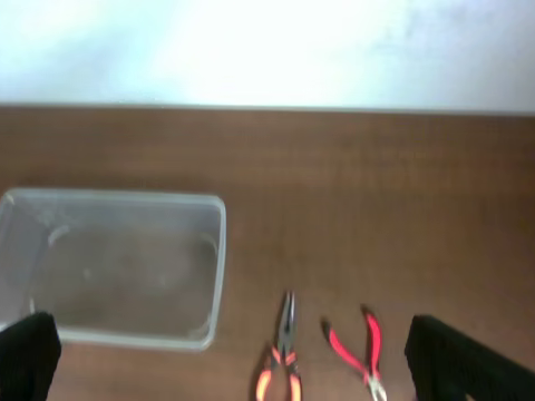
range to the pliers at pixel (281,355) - 47.5 centimetres
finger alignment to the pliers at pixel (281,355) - right by 6.3 centimetres and down by 31.4 centimetres
